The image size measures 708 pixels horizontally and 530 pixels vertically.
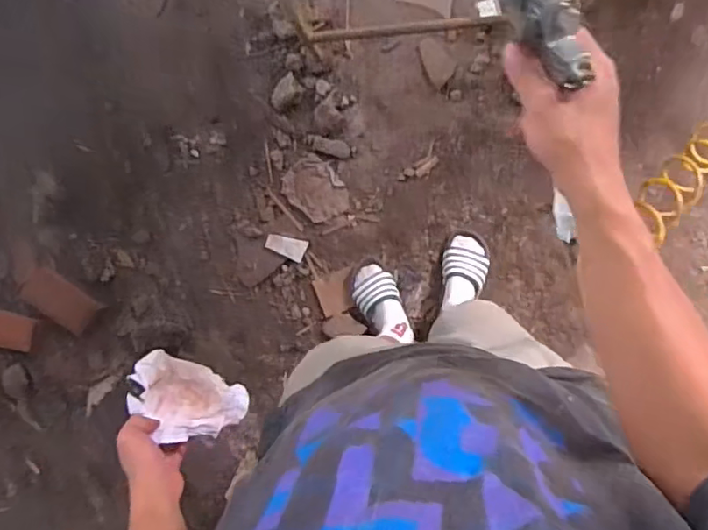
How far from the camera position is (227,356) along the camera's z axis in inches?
62.57

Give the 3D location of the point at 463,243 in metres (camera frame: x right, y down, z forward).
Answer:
(0.289, -0.053, 1.474)

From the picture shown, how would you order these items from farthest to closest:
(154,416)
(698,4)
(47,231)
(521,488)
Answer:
(47,231), (698,4), (154,416), (521,488)

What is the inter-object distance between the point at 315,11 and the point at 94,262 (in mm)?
876

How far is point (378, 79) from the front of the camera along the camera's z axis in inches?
58.93

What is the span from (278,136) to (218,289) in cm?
44.4

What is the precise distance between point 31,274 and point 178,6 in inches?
32.29

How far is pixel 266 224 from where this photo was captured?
1.547 m

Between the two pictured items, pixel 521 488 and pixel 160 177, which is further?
pixel 160 177

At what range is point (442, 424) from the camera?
0.410m

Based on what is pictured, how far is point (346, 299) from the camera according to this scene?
5.040ft

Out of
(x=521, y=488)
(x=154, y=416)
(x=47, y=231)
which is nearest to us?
(x=521, y=488)

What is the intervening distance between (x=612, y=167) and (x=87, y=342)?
155.2 cm

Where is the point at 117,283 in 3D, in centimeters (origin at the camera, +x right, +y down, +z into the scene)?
(-64.2, 5.4, 157.4)

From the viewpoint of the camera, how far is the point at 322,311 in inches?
60.63

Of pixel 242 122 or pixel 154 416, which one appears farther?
pixel 242 122

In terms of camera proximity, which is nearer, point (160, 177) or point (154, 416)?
point (154, 416)

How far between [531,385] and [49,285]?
1460 millimetres

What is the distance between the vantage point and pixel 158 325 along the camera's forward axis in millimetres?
1570

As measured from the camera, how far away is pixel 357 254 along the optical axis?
1.528 metres

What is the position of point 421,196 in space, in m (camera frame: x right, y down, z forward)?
(0.179, -0.177, 1.501)

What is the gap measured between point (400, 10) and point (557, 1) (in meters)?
1.184

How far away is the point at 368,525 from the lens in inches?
12.82
